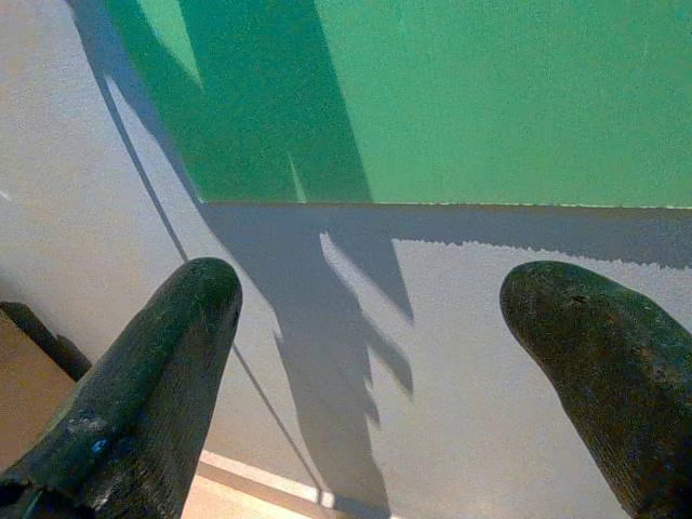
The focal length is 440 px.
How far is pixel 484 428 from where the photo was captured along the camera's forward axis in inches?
13.22

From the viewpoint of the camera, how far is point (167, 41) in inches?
8.42

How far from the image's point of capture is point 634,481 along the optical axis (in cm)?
6.8

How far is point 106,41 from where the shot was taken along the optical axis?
0.237 meters

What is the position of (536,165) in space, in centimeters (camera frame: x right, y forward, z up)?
(7.7, 17.7, 3.6)

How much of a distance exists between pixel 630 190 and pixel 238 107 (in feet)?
0.590

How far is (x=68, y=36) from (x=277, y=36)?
142mm

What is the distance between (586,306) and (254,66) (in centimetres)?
17.9

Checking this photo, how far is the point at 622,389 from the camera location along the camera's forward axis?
68 mm

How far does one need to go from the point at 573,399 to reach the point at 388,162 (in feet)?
0.472

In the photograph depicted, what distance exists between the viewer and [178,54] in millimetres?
216

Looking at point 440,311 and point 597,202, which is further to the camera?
point 440,311

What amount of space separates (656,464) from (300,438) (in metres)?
0.523

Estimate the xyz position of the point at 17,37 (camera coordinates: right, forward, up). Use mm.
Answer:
(-198, 265, 131)

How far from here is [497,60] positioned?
0.158 metres

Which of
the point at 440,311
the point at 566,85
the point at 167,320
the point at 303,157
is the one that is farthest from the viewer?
the point at 440,311

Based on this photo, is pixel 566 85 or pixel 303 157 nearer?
pixel 566 85

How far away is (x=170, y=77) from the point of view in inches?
8.94

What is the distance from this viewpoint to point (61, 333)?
0.660 m

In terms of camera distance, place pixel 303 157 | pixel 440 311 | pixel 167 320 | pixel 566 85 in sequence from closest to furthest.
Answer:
pixel 167 320 < pixel 566 85 < pixel 303 157 < pixel 440 311

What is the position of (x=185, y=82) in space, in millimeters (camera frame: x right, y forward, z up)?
(-83, 225, 89)

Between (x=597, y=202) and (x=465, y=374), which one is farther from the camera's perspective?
(x=465, y=374)

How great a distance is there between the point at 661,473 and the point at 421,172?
6.14 inches
